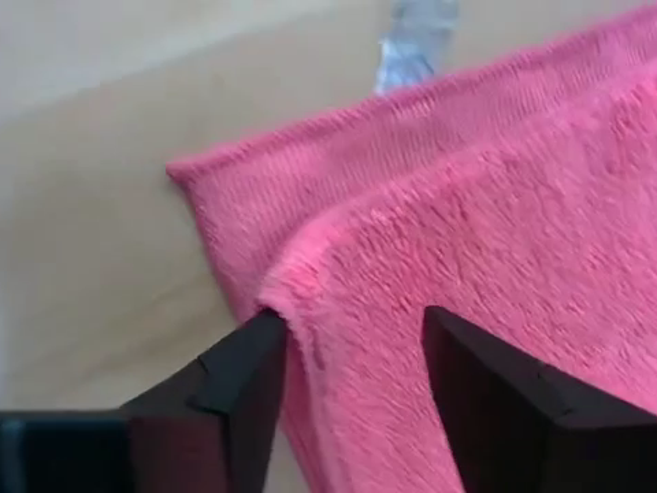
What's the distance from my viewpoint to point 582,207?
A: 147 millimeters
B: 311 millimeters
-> A
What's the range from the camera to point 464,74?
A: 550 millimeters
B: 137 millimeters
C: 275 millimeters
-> B
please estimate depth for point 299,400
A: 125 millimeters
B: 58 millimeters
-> A
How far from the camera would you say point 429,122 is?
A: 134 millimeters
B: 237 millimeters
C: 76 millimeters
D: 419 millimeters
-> A
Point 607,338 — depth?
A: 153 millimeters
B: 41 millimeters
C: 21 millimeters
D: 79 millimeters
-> A
